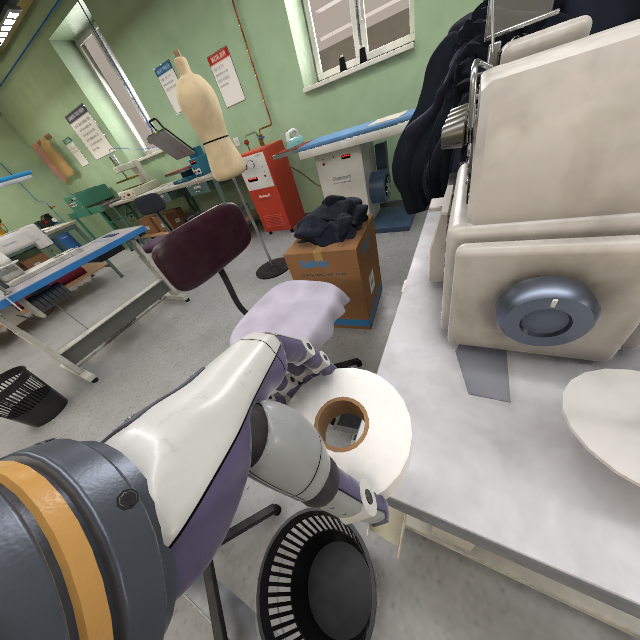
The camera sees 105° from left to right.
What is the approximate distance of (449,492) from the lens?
0.837ft

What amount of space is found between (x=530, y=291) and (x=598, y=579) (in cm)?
24.1

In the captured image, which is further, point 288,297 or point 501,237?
point 288,297

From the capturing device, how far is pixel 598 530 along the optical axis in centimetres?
21.0

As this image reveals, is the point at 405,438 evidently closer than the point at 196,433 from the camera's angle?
No

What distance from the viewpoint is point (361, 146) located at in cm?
212.5

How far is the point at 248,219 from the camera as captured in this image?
3.315 metres

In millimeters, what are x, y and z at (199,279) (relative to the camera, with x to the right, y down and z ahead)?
(-438, -147, 881)

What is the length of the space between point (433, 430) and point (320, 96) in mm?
3241

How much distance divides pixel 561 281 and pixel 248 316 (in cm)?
96.1

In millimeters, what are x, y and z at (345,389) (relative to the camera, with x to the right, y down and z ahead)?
(20, 55, 193)

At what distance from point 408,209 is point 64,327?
3.995m

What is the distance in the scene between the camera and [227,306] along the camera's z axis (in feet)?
7.314

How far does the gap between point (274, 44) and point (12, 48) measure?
4412mm

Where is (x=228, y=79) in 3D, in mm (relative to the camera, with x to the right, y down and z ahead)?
(-1014, -2664, 2686)

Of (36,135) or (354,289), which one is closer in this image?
(354,289)

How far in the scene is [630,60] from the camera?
7.35 inches

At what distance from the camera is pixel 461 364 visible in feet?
1.164

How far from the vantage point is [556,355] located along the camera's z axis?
1.046 ft

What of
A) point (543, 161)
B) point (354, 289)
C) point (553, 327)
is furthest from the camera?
point (354, 289)

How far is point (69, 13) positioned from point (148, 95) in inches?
41.87

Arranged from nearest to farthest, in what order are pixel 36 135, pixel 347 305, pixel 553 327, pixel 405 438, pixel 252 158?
pixel 405 438 → pixel 553 327 → pixel 347 305 → pixel 252 158 → pixel 36 135

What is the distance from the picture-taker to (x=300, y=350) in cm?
16.8
